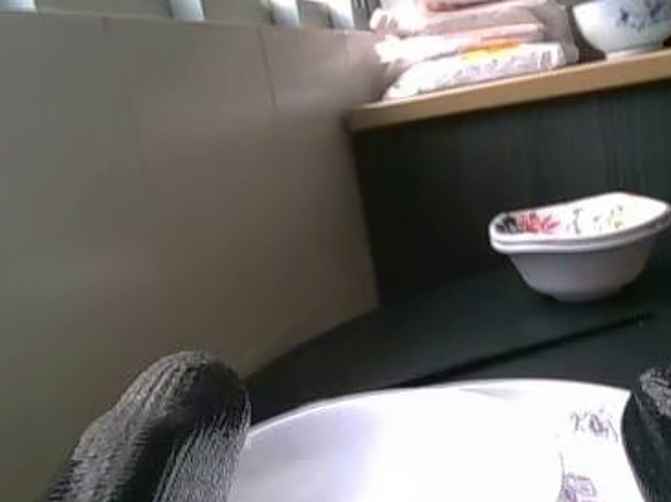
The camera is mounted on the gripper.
which farther pixel (65, 491) or pixel (385, 127) = Pixel (385, 127)
pixel (99, 187) z distance from camera = 44.6 cm
pixel (450, 32) camera range = 86.1 cm
pixel (631, 334) distance from lens = 47.0 cm
pixel (442, 435) camera range = 29.0 cm
Distance (pixel (450, 32), pixel (631, 334)) = 49.9 cm
